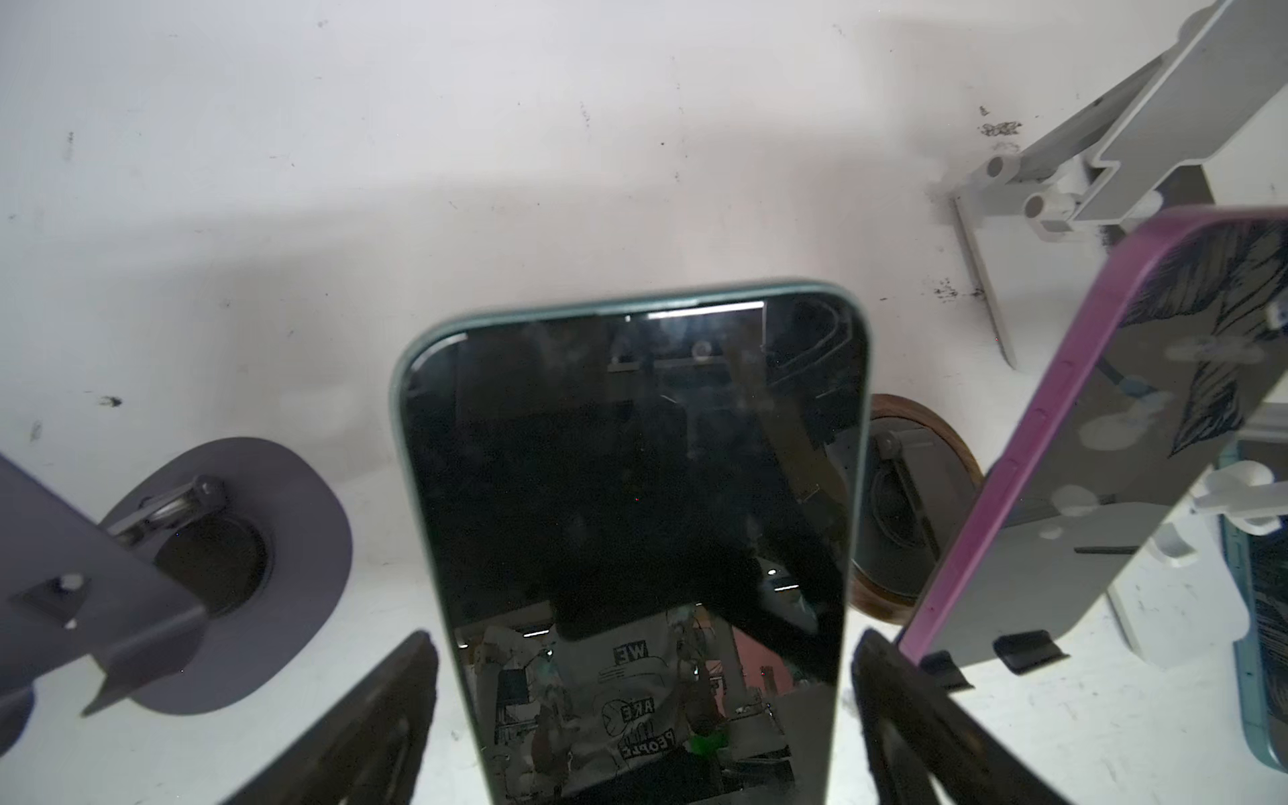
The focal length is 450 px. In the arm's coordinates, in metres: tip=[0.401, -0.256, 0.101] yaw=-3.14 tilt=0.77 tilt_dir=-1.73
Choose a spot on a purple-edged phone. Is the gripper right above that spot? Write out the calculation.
Purple-edged phone: pixel (1130, 433)
Spot straight below the gripper: (637, 653)
Error right in the picture ≈ 0.120 m
Error up in the picture ≈ 0.045 m
Picture right, in the arm's axes = (cos(yaw), sin(yaw)) = (cos(-3.14), sin(-3.14)) = (-1.000, -0.002)
Picture up, in the arm's axes = (-sin(yaw), cos(yaw)) = (0.002, -1.000)
Move = error right × picture right + error up × picture up = 0.120 × (-1.000, -0.002) + 0.045 × (0.002, -1.000) = (-0.120, -0.045) m
Target = tip + move = (0.401, -0.256) + (-0.120, -0.045) = (0.281, -0.301) m
Distance to move = √((-0.120)² + (-0.045)²) = 0.128 m
Lined up (within 0.02 m)? 0.128 ≥ 0.02, so no
